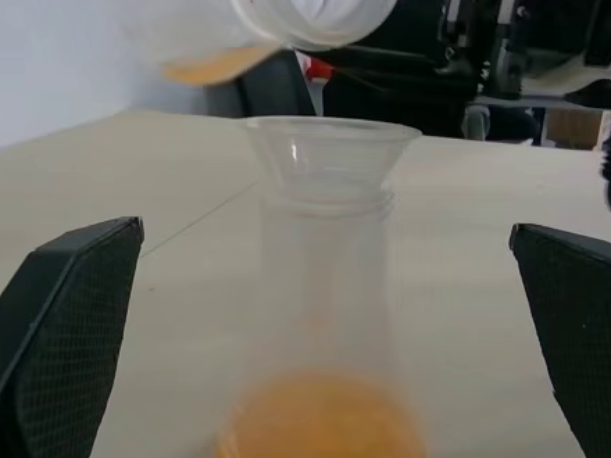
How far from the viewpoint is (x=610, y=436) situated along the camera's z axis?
0.072 m

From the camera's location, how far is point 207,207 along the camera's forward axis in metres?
0.517

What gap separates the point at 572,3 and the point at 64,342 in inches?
7.15

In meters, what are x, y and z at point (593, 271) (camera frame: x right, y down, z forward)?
(0.041, 0.006, 0.078)

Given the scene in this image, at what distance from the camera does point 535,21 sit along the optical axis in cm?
17.9

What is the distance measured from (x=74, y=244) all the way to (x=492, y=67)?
159 mm

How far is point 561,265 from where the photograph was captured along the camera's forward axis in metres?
0.087

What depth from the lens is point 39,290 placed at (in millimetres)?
66

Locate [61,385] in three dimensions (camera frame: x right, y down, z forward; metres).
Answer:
(-0.030, 0.019, 0.067)

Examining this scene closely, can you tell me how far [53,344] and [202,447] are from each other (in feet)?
0.609

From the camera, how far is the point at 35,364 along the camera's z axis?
0.199 feet

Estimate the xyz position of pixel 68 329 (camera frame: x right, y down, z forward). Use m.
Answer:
(-0.030, 0.013, 0.068)

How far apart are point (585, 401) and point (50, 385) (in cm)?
7.0

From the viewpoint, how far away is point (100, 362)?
79 mm

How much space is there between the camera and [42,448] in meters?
0.063

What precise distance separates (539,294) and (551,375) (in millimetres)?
13

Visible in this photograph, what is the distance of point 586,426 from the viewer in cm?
7.7
